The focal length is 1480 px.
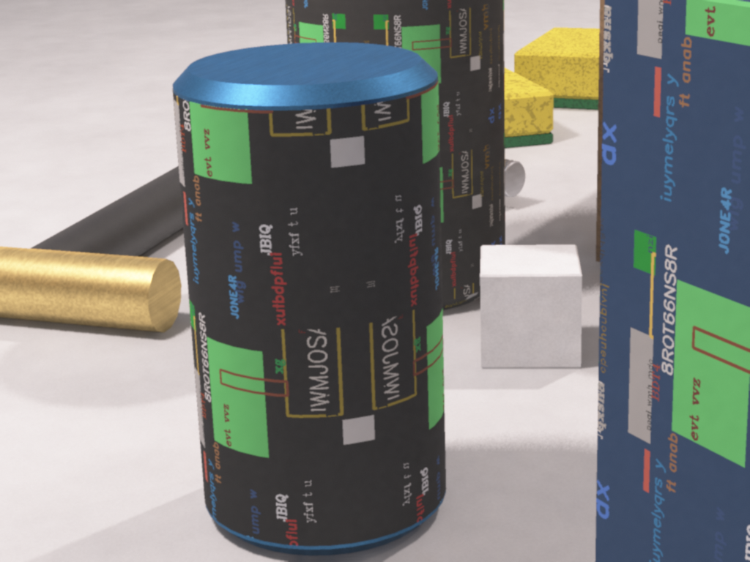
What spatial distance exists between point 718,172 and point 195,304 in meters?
0.203

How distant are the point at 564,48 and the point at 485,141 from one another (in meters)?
0.361

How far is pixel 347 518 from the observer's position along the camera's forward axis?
0.372 metres

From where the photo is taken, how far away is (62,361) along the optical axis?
0.514 meters

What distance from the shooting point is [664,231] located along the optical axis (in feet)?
0.667

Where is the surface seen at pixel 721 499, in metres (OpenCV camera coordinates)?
(0.048, 0.030, 0.204)

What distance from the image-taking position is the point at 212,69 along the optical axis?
1.186 feet

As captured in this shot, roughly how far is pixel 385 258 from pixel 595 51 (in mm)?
542

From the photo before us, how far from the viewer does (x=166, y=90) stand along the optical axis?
0.968 m

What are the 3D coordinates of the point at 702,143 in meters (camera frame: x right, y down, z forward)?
(0.043, -0.018, 0.193)

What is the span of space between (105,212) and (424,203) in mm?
267

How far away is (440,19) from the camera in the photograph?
510 millimetres

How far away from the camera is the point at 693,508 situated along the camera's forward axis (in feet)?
0.688

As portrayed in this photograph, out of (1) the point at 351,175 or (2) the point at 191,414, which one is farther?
(2) the point at 191,414

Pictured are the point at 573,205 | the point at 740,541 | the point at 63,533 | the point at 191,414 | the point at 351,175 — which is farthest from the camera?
the point at 573,205

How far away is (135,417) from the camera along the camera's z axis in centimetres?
46.6
